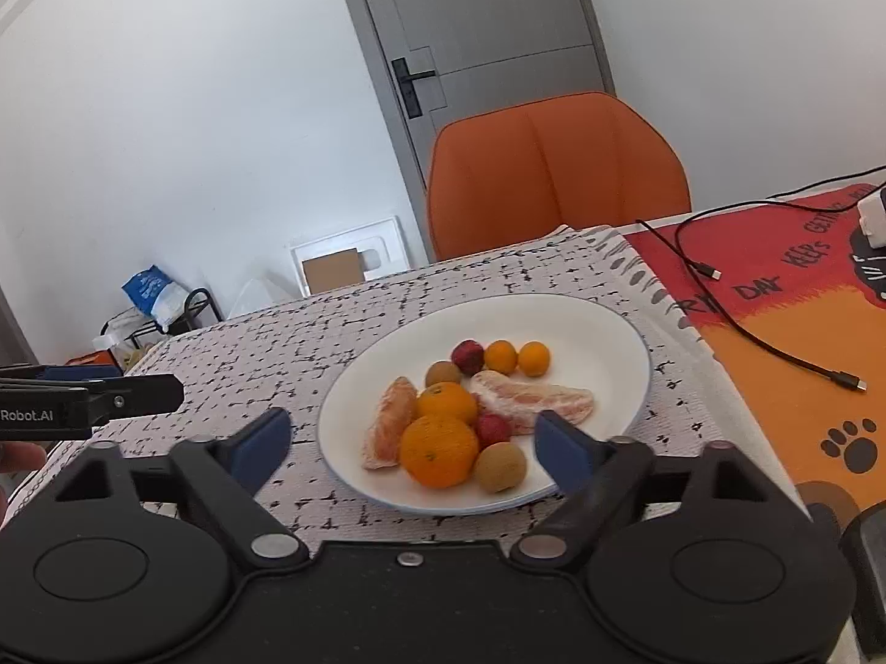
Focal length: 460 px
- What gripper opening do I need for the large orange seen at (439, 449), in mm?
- Approx. 40 millimetres
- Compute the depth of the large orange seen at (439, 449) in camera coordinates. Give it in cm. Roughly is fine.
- Approx. 22 centimetres
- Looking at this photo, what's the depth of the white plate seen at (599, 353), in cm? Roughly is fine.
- Approx. 28 centimetres
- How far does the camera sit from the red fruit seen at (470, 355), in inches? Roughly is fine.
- Approx. 13 inches
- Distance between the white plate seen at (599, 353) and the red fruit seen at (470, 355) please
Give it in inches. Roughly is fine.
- Approx. 4 inches
